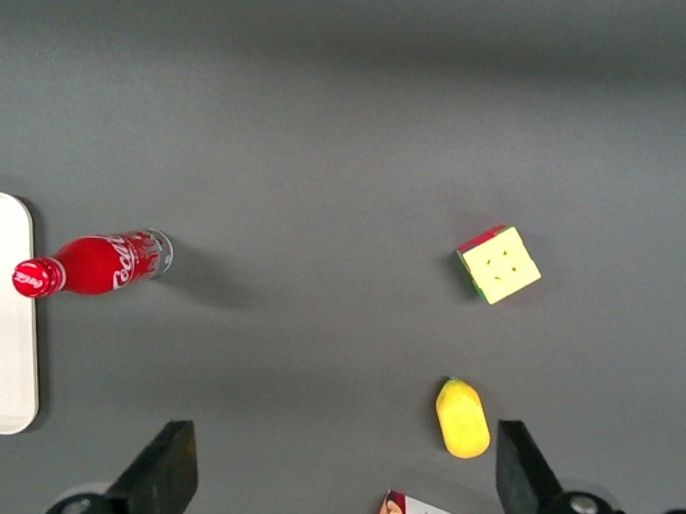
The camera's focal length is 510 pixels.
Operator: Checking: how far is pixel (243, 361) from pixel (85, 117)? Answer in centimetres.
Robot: 30.5 centimeters
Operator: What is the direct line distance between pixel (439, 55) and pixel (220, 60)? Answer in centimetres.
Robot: 22.5 centimeters
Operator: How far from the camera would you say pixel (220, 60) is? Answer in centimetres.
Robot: 53.1 centimeters
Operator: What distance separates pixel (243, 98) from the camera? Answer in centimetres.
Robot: 53.3 centimeters
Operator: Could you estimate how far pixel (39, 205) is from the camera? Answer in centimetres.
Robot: 55.6 centimeters
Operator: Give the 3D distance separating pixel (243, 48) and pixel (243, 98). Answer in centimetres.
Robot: 5.1 centimeters
